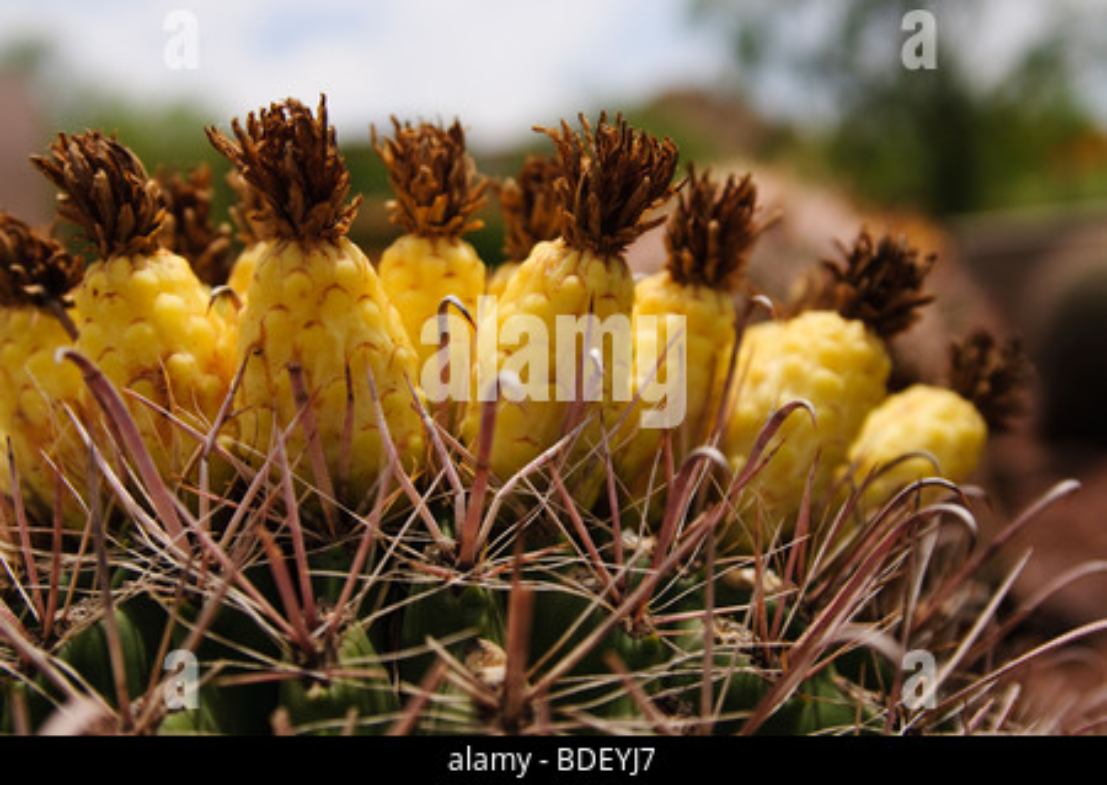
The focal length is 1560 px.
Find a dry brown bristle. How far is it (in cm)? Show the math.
Position in the image: (291, 171)
Edge pixels: (252, 111), (333, 237)
Size in pixels = sqrt((333 - 252)**2 + (237 - 111)**2) = 150 px
Physical size ~ 2.1 cm
Depth = focal length * physical size / size in pixels = 1560 * 2.1 / 150 = 21.8 cm
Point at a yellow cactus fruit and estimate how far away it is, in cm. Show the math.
Position in the image: (316, 311)
Edge pixels: (271, 104), (355, 503)
Size in pixels = sqrt((355 - 271)**2 + (503 - 104)**2) = 408 px
Physical size ~ 5.8 cm
Depth = focal length * physical size / size in pixels = 1560 * 5.8 / 408 = 22.2 cm
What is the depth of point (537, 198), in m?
0.256
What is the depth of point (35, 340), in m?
0.238
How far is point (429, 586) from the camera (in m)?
0.216
